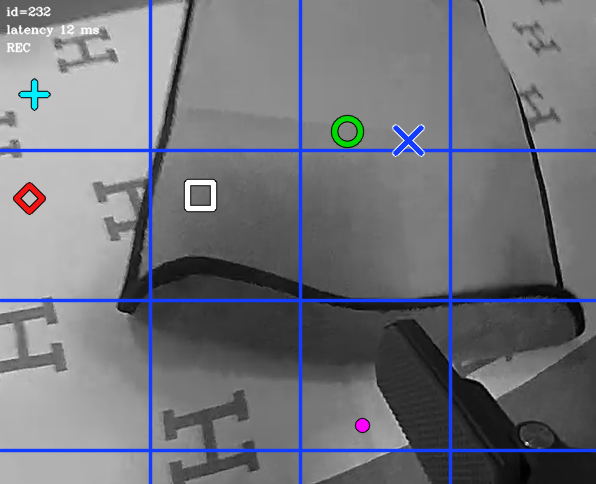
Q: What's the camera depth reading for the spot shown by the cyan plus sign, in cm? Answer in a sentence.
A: Judging by eye, the spot shown by the cyan plus sign is 32.9 cm from the camera.
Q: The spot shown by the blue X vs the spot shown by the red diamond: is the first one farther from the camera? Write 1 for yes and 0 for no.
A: 1
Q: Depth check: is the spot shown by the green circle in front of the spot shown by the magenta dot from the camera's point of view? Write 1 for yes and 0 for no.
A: 0
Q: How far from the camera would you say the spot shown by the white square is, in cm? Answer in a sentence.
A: The spot shown by the white square is at a depth of 31.5 cm.
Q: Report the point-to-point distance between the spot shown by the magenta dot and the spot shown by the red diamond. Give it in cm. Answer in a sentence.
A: Measured in 3D, the distance from the spot shown by the magenta dot to the spot shown by the red diamond is 24.5 cm.
